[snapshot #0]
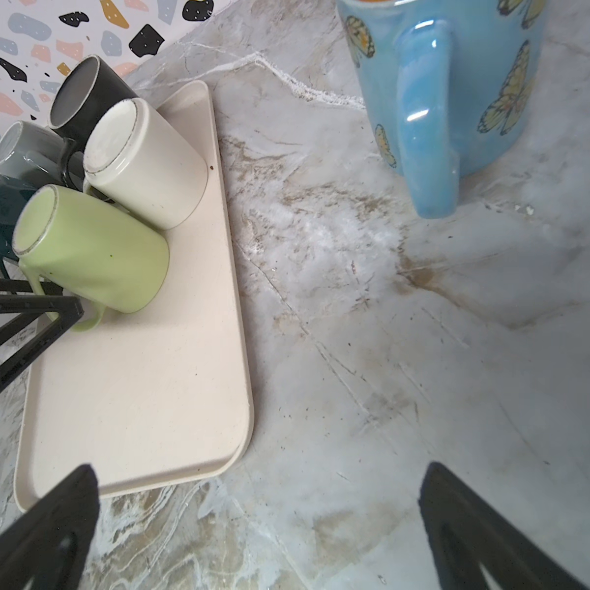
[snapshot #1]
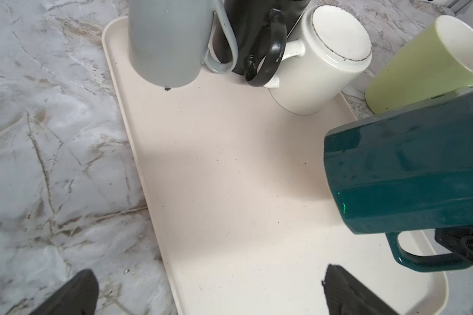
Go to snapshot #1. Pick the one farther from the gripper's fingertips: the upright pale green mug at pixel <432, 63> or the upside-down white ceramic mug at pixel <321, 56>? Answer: the upright pale green mug
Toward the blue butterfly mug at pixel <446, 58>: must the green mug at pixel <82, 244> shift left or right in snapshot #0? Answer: right
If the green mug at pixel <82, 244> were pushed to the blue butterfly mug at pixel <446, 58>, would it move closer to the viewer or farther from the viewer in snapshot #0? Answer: closer
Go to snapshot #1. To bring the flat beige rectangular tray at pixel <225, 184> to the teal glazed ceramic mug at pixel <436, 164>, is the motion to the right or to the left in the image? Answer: right
